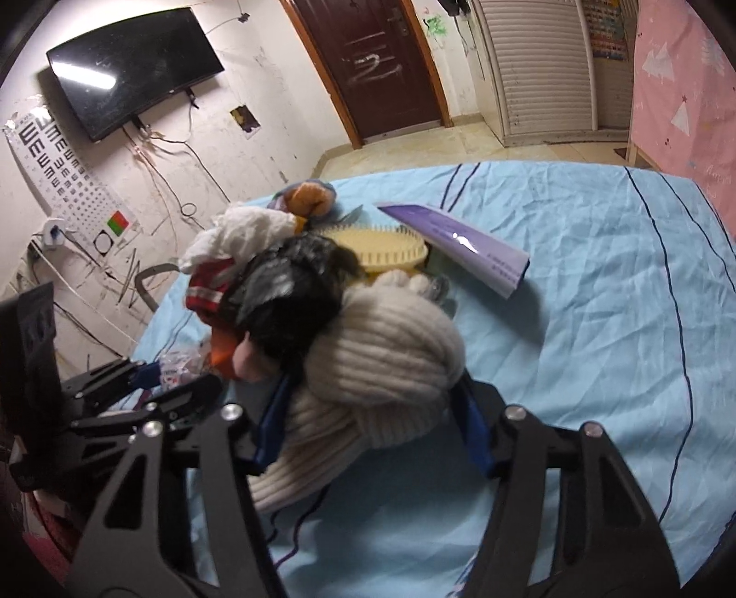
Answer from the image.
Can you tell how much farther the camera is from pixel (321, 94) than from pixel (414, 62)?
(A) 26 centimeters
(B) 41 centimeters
(A)
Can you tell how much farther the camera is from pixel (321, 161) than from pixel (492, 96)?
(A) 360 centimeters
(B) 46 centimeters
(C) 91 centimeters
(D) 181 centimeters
(C)
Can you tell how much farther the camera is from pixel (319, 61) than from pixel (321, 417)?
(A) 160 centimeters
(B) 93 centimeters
(A)
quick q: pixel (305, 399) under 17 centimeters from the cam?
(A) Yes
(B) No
(A)
